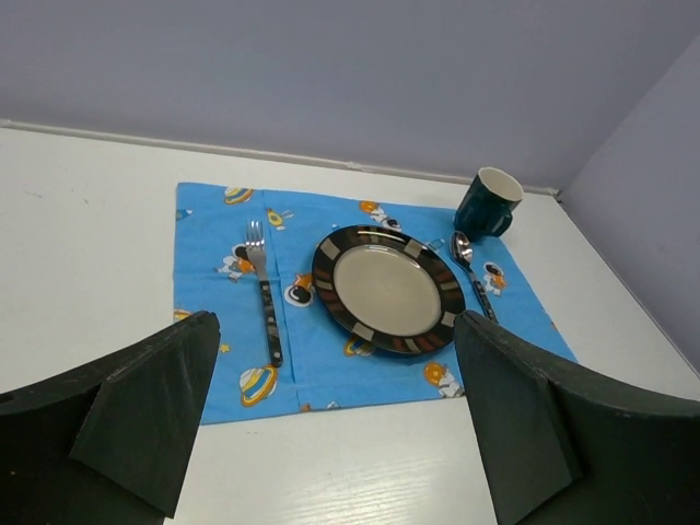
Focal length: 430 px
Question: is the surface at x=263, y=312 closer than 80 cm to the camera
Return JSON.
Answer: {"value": true}

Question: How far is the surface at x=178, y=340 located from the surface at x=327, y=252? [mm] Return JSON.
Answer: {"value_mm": 474}

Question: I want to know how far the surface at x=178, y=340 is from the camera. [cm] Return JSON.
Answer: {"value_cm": 11.6}

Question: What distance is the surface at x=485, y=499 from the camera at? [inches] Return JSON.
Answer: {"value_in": 17.5}

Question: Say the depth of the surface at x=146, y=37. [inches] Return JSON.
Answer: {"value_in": 22.3}

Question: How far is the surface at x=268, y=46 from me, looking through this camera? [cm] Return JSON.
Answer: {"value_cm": 61.5}

